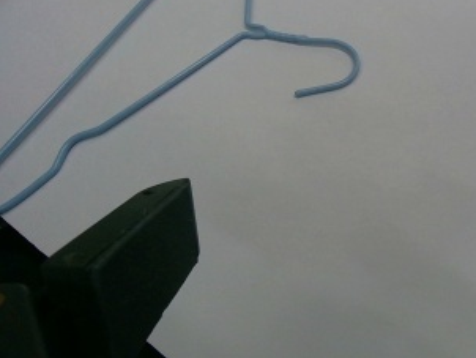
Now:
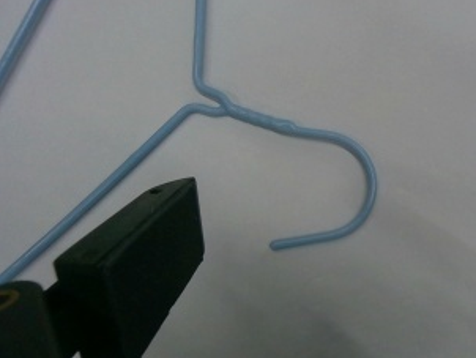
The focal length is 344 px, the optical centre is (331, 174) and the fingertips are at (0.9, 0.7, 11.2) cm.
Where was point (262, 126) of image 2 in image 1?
[287, 41]
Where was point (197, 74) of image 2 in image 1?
[247, 16]
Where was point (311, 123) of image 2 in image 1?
[318, 34]
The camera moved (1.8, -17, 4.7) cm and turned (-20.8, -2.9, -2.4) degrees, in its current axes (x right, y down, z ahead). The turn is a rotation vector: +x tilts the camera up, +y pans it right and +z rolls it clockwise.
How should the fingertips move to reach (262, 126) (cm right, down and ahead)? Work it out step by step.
In image 1: (287, 41)
Lens distortion: small
Without the rotation = (287, 41) rotated by (20.8, 2.9, 2.4) degrees = (306, -136)
Shift in y = -136 - 126 = -262 px
Pixels from centre = -136 - 174 = -310 px
Depth = (focal length * move down - pixels from centre * move ahead) / shift = (344 * (-17) - (-310) * 4.7) / (-262) = (-5848 - (-1457)) / (-262) = -4391 / (-262) = 16.8 cm
Right of the camera = (x - centre x) * depth / focal length = (262 - 331) * 16.8 / 344 = -3.4 cm
Down from the camera = (y - centre y) * depth / focal length = (126 - 174) * 16.8 / 344 = -2.3 cm
Offset = (right, down, depth) - fingertips = (-3.4, -2.3, 16.8) - (0.9, 0.7, 11.2) = (-4.3, -3.0, 5.6) cm
If I closed now, would that point be between the fingertips? no
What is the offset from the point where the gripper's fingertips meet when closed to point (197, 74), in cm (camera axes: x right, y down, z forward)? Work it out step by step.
In image 1: (247, 16)
Lens distortion: small
Without the rotation = (247, 16) rotated by (20.8, 2.9, 2.4) degrees = (255, -176)
Shift in y = -176 - 74 = -250 px
Pixels from centre = -176 - 174 = -350 px
Depth = (focal length * move down - pixels from centre * move ahead) / shift = (344 * (-17) - (-350) * 4.7) / (-250) = (-5848 - (-1645)) / (-250) = -4203 / (-250) = 16.8 cm
Right of the camera = (x - centre x) * depth / focal length = (197 - 331) * 16.8 / 344 = -6.5 cm
Down from the camera = (y - centre y) * depth / focal length = (74 - 174) * 16.8 / 344 = -4.9 cm
Offset = (right, down, depth) - fingertips = (-6.5, -4.9, 16.8) - (0.9, 0.7, 11.2) = (-7.4, -5.6, 5.6) cm
If I closed now, would that point be between the fingertips? no
